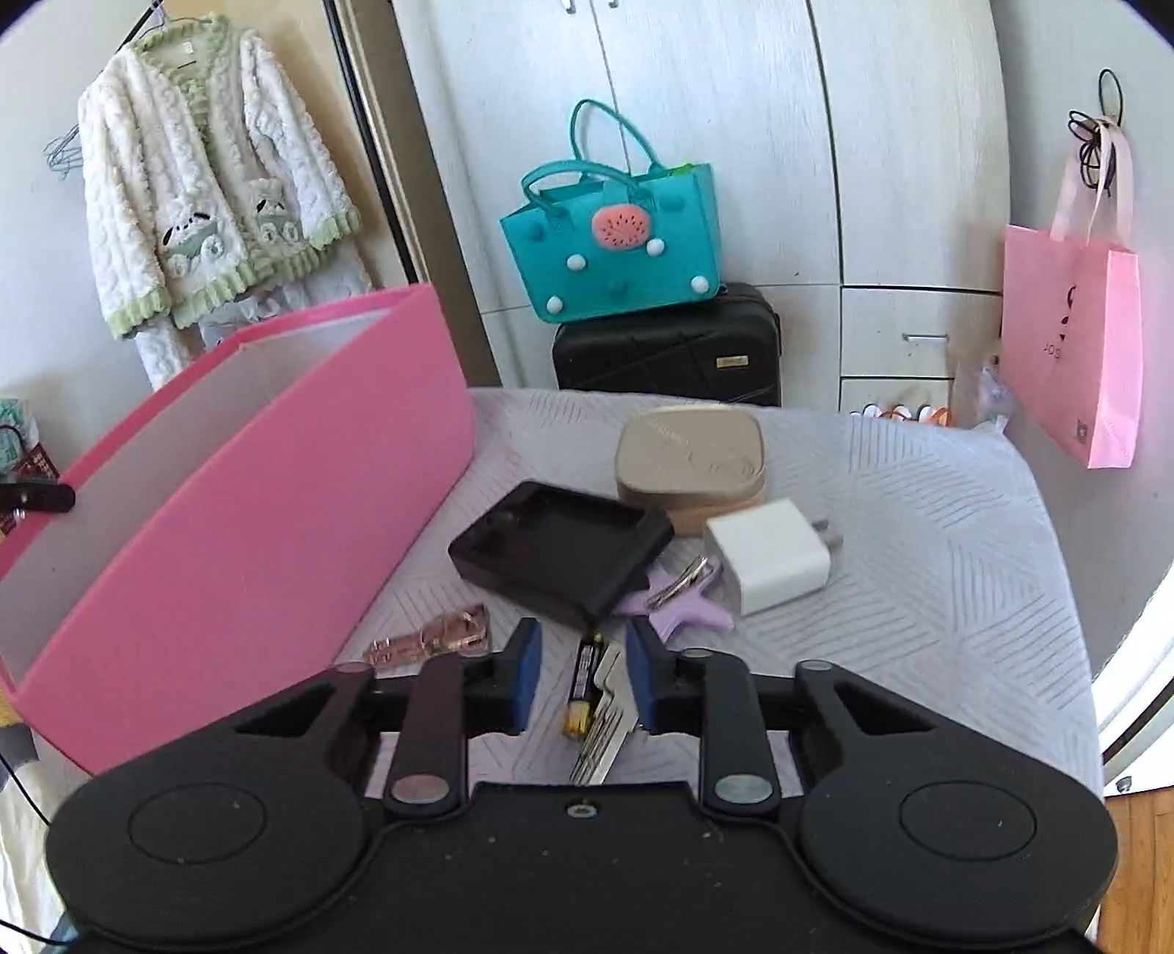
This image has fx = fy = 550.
Q: Does the white charger plug seen at (771, 555) sit sideways between the black-and-yellow battery seen at (582, 687) and the image's left edge? Answer in JSON.
A: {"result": "no"}
Q: In a left-to-right mirrored copy of this picture, which half holds the part of the pink box seen at (256, 529): right or left? Answer in JSON.
A: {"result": "right"}
Q: Taking error as where the robot ended minus where it should be, in image x increasing rightward: if it should be at the black-and-yellow battery seen at (582, 687) but ended at the white charger plug seen at (771, 555), is the error negative or positive? Answer in JSON.
A: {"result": "positive"}
